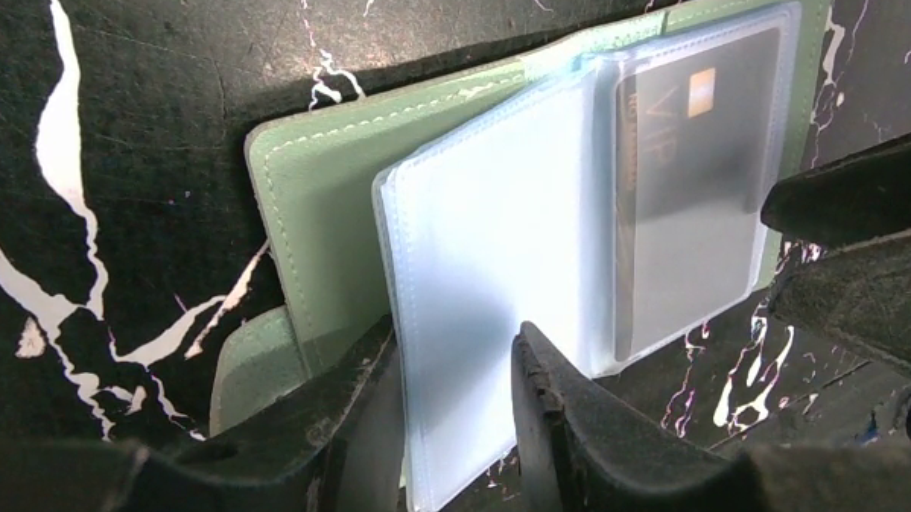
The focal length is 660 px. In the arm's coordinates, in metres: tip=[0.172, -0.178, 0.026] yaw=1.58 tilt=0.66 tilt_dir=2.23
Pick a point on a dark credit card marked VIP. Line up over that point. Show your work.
Dark credit card marked VIP: pixel (694, 196)
Where the gripper would land: (456, 325)
Gap right in the picture: about 0.074 m
Gap up in the picture: about 0.014 m
Picture right, in the arm's axes = (cos(yaw), sin(yaw)) = (cos(1.58), sin(1.58)) = (-0.009, 1.000)
Picture up, in the arm's axes = (-sin(yaw), cos(yaw)) = (-1.000, -0.009)
Move = gap right * picture right + gap up * picture up = 0.074 * (-0.009, 1.000) + 0.014 * (-1.000, -0.009) = (-0.015, 0.074) m
Target = tip + move = (0.172, -0.178) + (-0.015, 0.074) = (0.157, -0.104) m
Length of the move = sqrt((-0.015)^2 + 0.074^2) = 0.076 m
Lined up already (within 0.02 m)? 0.076 >= 0.02, so no
